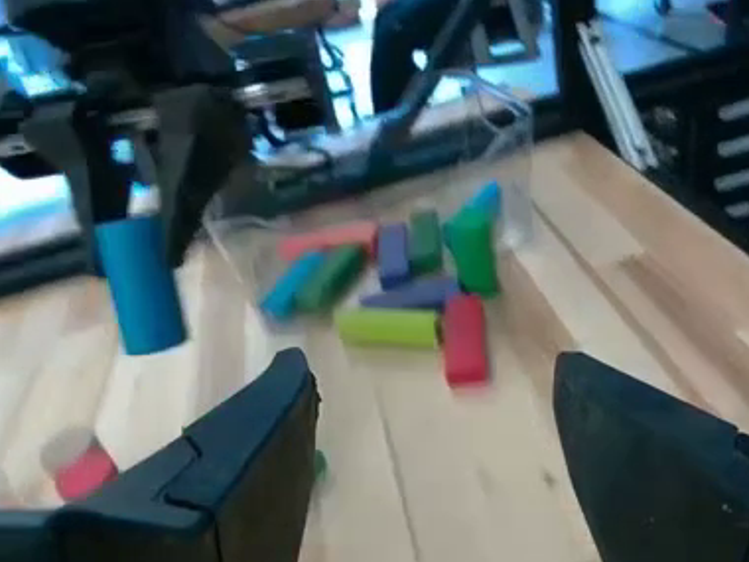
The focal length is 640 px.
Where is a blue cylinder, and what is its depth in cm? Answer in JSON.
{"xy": [148, 320], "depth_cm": 28.6}
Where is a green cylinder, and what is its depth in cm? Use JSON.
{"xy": [367, 326], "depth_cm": 44.2}
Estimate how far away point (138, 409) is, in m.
0.457
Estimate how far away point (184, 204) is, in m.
0.288
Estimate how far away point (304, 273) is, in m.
0.517
